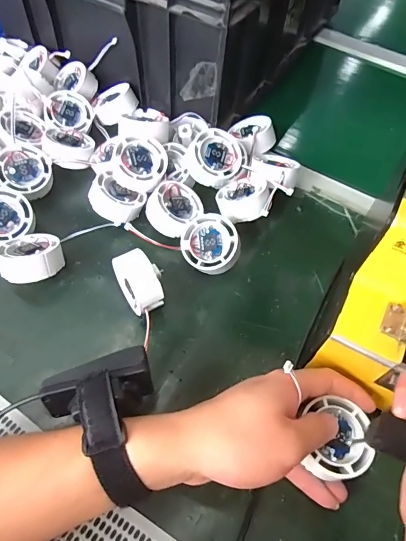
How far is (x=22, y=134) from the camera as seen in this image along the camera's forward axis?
0.44 m

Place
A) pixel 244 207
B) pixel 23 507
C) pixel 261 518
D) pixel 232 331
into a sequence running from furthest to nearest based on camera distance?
pixel 244 207, pixel 232 331, pixel 261 518, pixel 23 507

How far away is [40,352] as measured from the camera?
1.111 ft

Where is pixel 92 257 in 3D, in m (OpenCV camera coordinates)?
(-0.110, -0.013, 0.394)

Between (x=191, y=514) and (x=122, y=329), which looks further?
(x=122, y=329)

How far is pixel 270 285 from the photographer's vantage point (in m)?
0.38

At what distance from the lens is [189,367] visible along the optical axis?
0.34m

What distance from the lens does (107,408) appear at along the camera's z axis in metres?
0.24

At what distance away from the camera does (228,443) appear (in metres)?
0.23

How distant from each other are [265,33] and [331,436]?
18.55 inches

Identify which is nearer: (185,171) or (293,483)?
(293,483)

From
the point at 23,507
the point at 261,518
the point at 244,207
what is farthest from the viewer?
the point at 244,207

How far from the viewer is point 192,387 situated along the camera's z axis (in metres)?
0.33

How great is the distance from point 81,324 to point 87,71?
323 millimetres

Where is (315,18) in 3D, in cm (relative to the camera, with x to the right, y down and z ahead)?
(18.1, -40.4, 63.3)

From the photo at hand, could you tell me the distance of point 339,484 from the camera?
0.28m

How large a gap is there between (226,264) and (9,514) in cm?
24.2

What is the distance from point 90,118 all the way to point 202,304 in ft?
0.90

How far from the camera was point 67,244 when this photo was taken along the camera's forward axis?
39.5 cm

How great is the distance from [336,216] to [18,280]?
0.33m

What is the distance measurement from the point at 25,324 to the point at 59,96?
0.28m

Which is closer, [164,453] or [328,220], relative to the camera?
[164,453]

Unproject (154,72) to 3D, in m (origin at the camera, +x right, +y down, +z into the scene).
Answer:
(-0.057, -0.235, 0.467)
